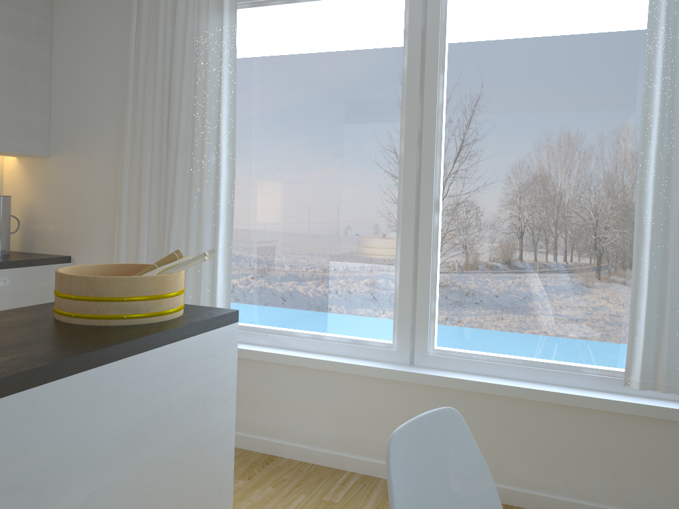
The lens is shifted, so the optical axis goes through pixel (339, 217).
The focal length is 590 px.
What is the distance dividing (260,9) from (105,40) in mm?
991

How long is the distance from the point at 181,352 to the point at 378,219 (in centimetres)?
148

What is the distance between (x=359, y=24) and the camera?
9.77ft

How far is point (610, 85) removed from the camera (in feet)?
8.38

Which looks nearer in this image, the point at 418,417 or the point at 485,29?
the point at 418,417

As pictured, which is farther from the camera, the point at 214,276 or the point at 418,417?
the point at 214,276

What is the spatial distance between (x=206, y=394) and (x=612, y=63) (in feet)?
7.02

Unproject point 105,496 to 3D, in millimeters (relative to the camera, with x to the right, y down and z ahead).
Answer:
(-563, 671, 1409)

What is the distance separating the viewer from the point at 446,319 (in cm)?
282

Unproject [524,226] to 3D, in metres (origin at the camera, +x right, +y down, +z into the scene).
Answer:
(0.85, 0.04, 2.69)

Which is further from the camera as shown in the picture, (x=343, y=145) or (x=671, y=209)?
(x=343, y=145)

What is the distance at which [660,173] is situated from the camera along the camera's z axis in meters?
2.33

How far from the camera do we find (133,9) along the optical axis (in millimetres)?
3291

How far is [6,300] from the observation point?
317cm

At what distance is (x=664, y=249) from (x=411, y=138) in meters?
1.19

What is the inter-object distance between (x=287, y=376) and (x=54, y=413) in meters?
1.85

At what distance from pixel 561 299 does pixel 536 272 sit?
0.51ft

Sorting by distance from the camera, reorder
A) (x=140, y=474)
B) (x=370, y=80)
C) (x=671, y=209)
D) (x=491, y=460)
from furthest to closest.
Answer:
(x=370, y=80)
(x=491, y=460)
(x=671, y=209)
(x=140, y=474)

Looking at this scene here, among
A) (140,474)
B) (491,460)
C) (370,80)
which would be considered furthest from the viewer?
(370,80)

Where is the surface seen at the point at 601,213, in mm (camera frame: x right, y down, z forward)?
(1146, -19, 2570)

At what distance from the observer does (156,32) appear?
3.25 m

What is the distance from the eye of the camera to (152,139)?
128 inches

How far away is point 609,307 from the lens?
256cm
